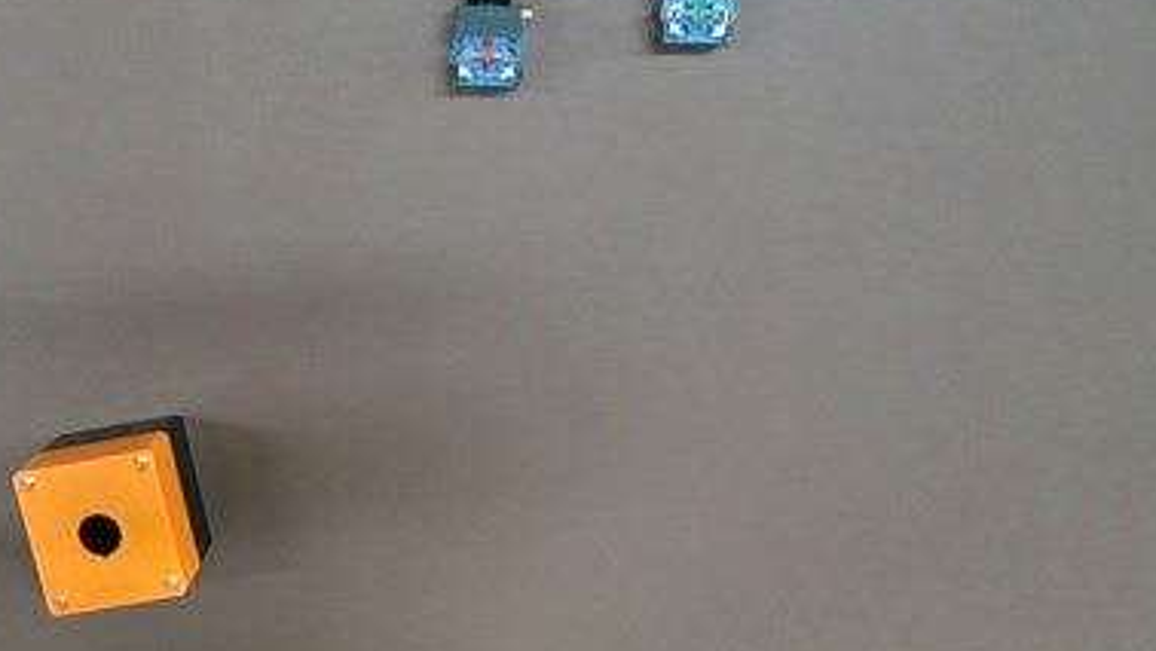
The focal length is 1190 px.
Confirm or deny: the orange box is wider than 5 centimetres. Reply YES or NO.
YES.
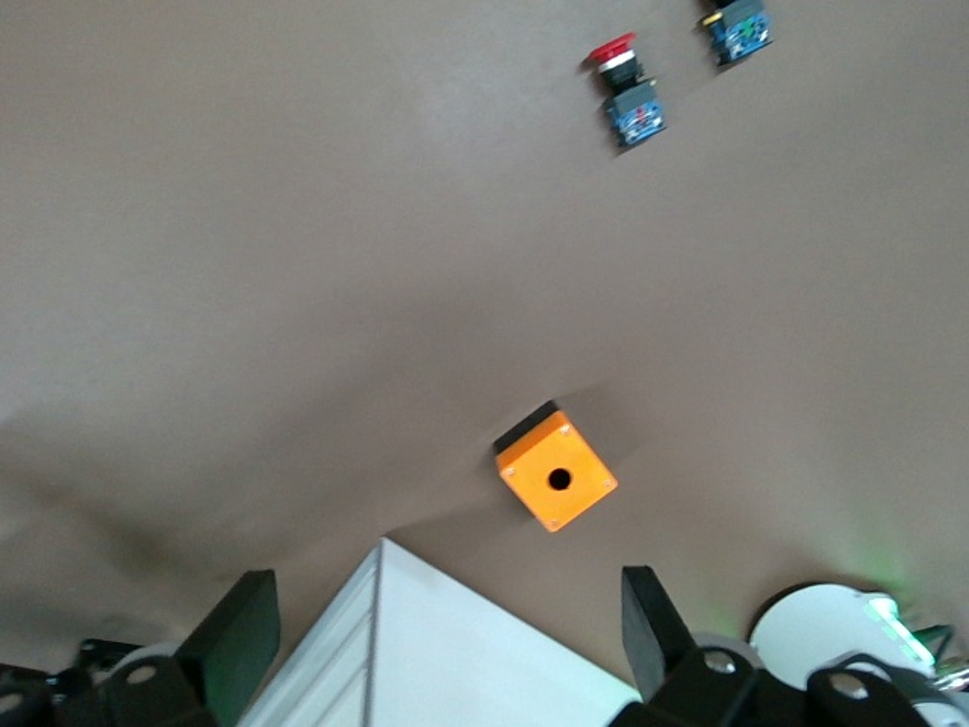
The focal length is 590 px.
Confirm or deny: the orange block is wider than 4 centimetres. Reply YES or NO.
YES.
